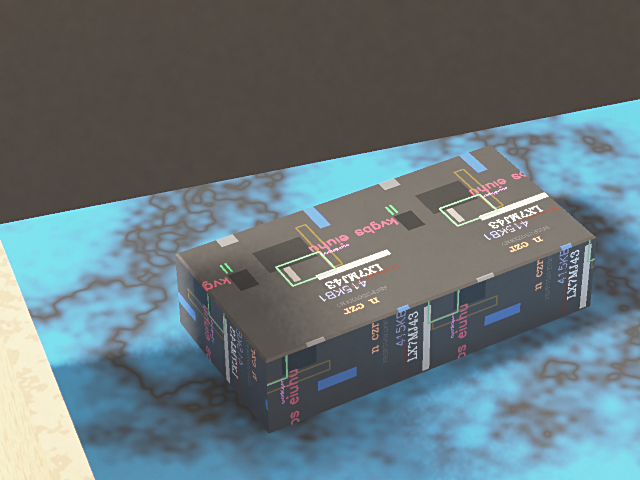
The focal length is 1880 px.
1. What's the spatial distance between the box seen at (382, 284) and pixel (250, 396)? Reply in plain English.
Straight line: 0.059 meters.
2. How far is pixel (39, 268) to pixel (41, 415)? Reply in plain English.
Estimated: 0.246 meters.
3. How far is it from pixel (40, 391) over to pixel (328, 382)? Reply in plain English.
0.177 meters or so.
